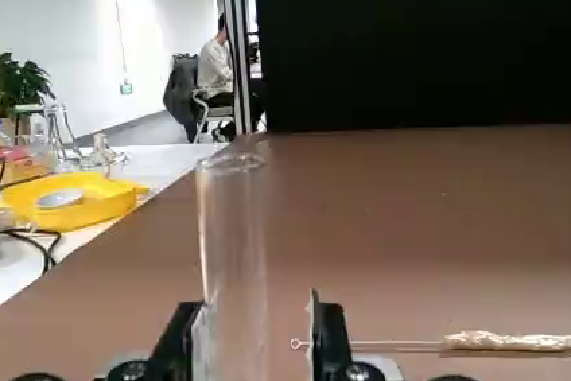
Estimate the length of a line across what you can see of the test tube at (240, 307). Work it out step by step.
True span: about 1.9 cm
Opposite edges: (204, 307), (265, 307)
Apparent span = 265 - 204 = 61 px
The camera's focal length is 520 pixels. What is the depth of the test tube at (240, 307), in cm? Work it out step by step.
Depth = focal length * true span / apparent span = 520 * 1.9 / 61 = 16.2 cm
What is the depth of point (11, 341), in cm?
40.2
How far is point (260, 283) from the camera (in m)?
0.16
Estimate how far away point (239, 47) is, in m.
1.22
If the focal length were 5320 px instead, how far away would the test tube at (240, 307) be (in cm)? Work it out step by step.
Depth = focal length * true span / apparent span = 5320 * 1.9 / 61 = 165.7 cm
